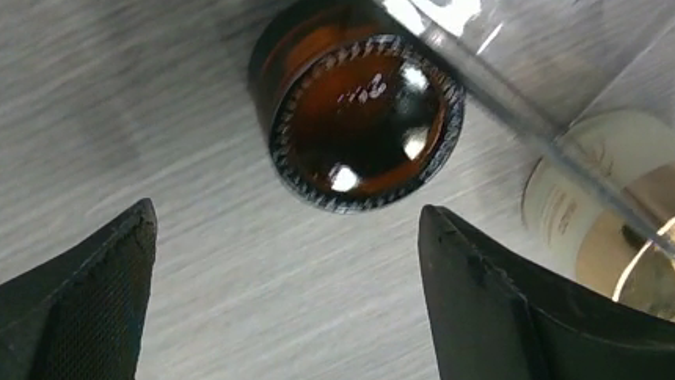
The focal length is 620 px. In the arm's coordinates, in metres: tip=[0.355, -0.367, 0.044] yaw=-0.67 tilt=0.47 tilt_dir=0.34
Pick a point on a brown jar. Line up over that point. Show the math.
Brown jar: pixel (360, 113)
Where the gripper would land: (270, 159)
Error right in the image ≈ 0.014 m
Error up in the image ≈ 0.028 m
Image right, in the arm's axes = (cos(yaw), sin(yaw)) = (cos(-0.67), sin(-0.67)) = (0.784, -0.621)
Image up, in the arm's axes = (-sin(yaw), cos(yaw)) = (0.621, 0.784)
Move = error right × image right + error up × image up = 0.014 × (0.784, -0.621) + 0.028 × (0.621, 0.784) = (0.028, 0.013) m
New position = tip + move = (0.355, -0.367) + (0.028, 0.013) = (0.383, -0.354) m
Distance to move = √(0.028² + 0.013²) = 0.031 m
Lined up before moving (within 0.02 m)? 0.031 ≥ 0.02, so no
